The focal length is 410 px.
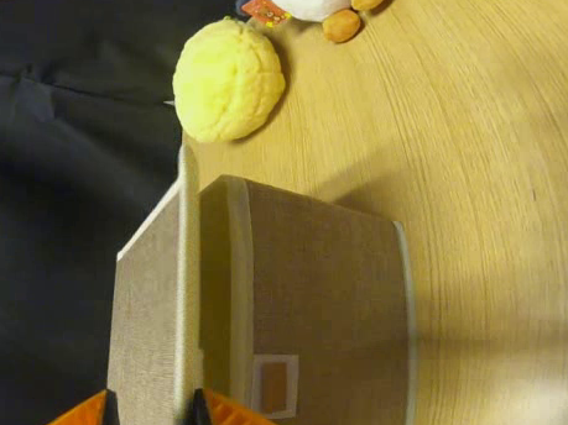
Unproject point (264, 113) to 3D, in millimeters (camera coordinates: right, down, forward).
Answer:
(-19, -143, 502)

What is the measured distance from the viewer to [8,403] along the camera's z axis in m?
0.637

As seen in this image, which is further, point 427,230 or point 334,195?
point 334,195

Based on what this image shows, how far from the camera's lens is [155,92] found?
3.106 feet

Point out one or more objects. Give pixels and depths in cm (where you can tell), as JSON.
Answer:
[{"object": "small label holder", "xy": [274, 386], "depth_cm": 19.3}, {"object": "storage box", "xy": [319, 323], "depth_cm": 23.1}, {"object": "wooden table", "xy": [517, 125]}, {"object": "yellow bun-shaped toy", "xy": [227, 80], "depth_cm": 45.9}]

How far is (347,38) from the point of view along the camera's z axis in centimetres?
42.5

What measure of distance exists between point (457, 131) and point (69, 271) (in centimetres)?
83.0

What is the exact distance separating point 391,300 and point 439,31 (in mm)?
275

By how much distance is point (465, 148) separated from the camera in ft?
0.992

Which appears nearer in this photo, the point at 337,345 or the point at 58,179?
the point at 337,345

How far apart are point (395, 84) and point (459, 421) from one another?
33.0 cm

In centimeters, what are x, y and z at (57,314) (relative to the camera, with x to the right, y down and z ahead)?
(-48.7, 26.4, 76.6)

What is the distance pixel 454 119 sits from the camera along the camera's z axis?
31.4cm

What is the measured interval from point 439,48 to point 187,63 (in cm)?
31.1

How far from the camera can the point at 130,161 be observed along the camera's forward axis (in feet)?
3.063

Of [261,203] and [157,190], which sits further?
[157,190]

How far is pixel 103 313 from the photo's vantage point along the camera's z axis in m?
0.837

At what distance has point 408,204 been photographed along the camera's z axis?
33.9cm
